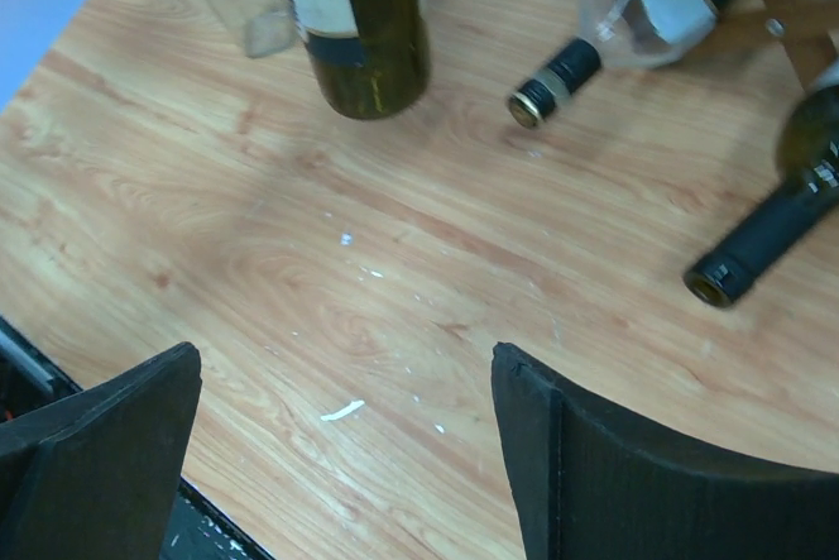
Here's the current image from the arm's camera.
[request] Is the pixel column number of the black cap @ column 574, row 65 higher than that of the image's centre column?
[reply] yes
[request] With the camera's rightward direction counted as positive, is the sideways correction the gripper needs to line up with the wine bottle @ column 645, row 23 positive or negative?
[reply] positive
